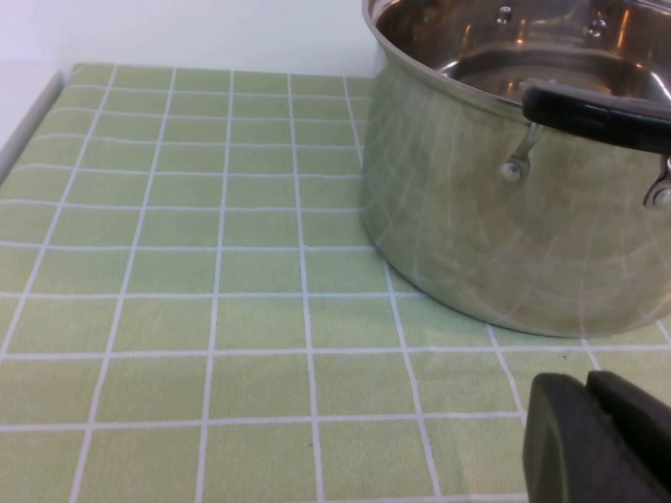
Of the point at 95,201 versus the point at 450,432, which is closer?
the point at 450,432

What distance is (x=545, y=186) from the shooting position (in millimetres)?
284

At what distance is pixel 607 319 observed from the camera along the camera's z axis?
0.34 metres

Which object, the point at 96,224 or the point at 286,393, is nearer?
the point at 286,393

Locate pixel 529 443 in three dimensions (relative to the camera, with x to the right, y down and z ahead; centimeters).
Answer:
(3.5, 3.3, 11.3)

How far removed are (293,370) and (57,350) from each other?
120 mm

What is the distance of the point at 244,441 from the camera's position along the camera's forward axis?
29.1 centimetres

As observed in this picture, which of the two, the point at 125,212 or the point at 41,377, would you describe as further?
the point at 125,212

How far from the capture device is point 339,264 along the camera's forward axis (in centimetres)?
39.6

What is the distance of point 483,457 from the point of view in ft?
0.97

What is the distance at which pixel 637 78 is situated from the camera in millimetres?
434

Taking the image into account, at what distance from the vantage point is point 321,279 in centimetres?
38.3

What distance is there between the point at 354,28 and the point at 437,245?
0.32m

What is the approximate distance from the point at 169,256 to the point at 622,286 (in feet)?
0.84

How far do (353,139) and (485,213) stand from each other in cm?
23.4

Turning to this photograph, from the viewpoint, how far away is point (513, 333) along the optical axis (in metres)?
0.36

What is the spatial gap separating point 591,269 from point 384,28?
187 mm

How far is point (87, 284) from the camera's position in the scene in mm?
363

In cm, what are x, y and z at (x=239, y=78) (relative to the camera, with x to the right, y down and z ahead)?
(-8.6, -17.2, 59.8)

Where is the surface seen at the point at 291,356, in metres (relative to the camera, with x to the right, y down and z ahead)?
(-0.021, 0.051, 0.333)

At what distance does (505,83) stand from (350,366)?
26.8 cm
